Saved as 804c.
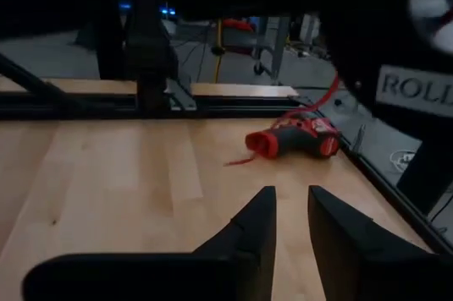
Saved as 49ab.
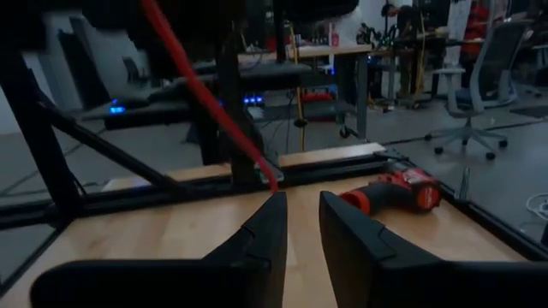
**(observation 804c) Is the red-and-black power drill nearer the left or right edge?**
right

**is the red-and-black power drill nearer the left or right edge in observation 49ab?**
right

